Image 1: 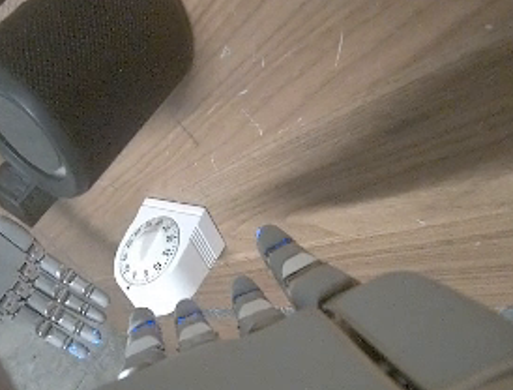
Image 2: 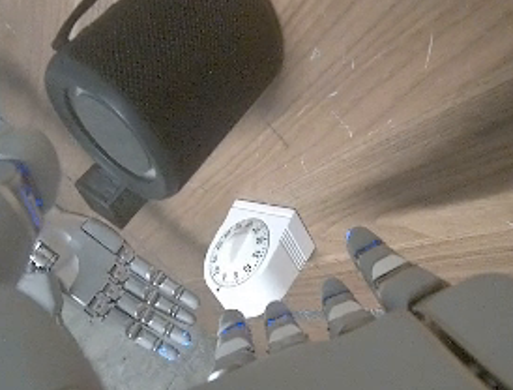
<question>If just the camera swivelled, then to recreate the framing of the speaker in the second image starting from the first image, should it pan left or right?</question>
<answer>Left.</answer>
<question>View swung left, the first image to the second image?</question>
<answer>Yes.</answer>
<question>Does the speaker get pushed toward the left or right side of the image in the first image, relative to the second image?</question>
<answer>Left.</answer>
